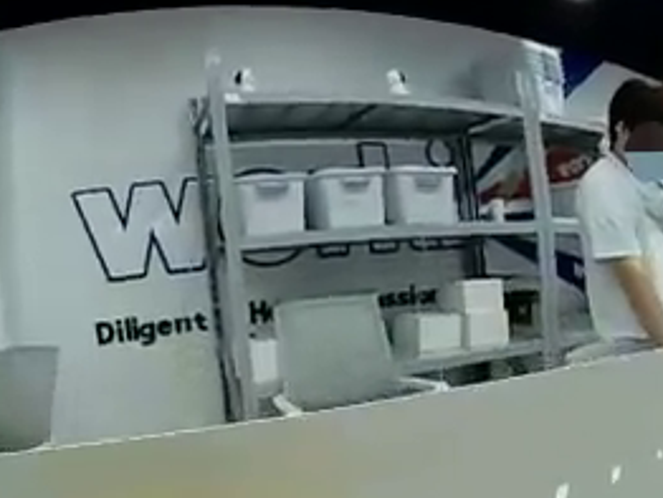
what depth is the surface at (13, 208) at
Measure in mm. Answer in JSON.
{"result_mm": 2194}
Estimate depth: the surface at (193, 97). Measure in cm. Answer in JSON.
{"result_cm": 254.1}
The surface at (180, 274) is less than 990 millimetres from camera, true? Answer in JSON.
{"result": false}
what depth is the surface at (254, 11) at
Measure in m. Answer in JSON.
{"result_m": 2.686}
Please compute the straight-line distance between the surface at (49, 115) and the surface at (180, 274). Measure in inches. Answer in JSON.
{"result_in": 40.7}
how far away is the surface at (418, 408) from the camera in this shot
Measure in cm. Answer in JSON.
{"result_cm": 12.2}
